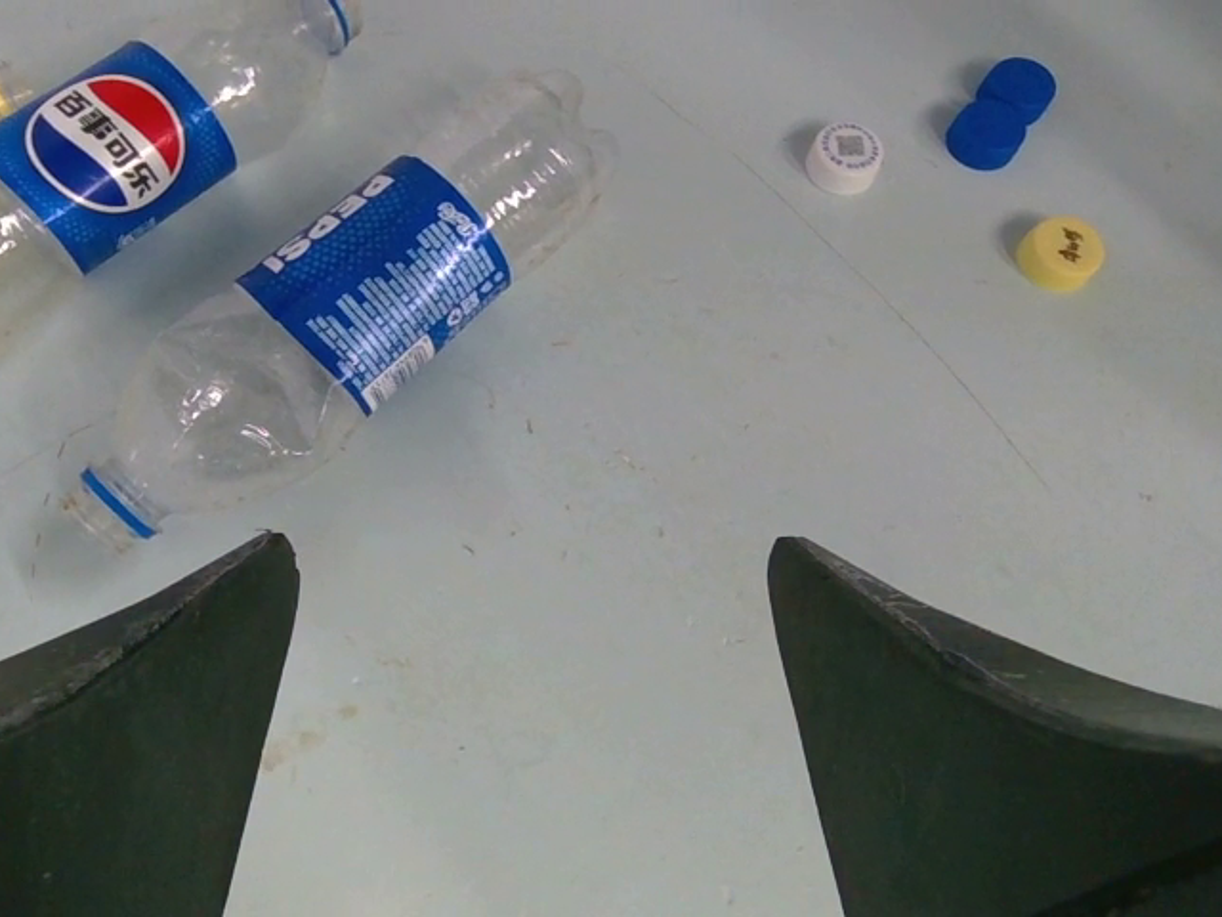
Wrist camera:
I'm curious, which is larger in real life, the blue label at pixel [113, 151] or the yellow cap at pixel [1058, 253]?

the blue label

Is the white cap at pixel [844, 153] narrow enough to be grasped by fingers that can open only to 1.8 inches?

yes

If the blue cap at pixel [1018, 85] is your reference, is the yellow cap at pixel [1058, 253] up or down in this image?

down

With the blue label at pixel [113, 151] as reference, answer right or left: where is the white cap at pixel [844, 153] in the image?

right

